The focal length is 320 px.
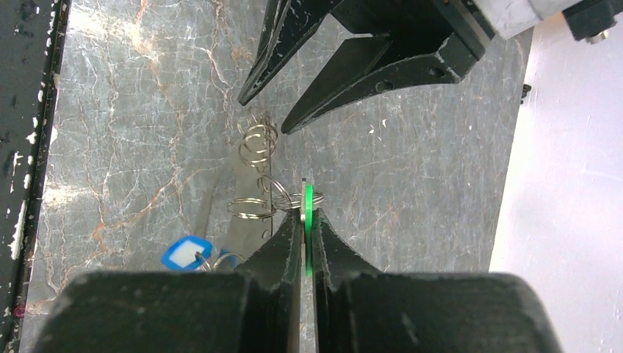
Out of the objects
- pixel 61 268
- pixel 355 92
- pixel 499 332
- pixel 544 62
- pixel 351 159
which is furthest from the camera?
pixel 544 62

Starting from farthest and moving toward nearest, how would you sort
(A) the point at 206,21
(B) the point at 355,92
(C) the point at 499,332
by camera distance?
(A) the point at 206,21
(B) the point at 355,92
(C) the point at 499,332

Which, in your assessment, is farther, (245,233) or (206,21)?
(245,233)

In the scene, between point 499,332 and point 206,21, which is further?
point 206,21

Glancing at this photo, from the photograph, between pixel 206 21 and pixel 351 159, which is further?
pixel 351 159

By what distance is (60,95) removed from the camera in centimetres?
24.9

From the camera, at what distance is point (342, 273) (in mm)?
75

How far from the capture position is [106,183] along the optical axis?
0.271 meters

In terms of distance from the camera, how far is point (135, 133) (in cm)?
27.9

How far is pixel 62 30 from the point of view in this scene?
0.803 ft

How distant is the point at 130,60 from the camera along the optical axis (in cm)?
27.0

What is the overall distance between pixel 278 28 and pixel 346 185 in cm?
27.4

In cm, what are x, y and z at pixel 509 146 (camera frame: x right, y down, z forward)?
(38.8, -6.0, 61.3)

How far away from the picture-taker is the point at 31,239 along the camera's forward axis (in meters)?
0.250

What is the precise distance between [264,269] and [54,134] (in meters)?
0.262

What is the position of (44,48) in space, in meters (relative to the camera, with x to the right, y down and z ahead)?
(-0.202, -0.098, 0.240)

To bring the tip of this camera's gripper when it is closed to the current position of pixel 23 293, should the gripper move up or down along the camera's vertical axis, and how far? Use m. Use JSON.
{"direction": "down", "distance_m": 0.076}

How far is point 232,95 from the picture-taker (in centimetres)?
32.0

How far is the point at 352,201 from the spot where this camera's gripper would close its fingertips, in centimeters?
27.6

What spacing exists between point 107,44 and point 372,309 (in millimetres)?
313

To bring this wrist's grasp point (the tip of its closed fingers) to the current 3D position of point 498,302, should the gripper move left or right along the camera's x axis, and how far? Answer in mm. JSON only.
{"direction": "right", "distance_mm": 21}

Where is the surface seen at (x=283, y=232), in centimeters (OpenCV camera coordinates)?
(-0.9, 1.9, 11.0)

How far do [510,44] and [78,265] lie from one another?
71.5 centimetres

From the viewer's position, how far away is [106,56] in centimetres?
26.1

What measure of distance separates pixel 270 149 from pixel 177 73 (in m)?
0.116

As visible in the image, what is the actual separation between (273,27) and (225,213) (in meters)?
0.201

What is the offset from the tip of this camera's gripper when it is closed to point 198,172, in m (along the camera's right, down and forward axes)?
(-0.107, -0.022, 0.161)
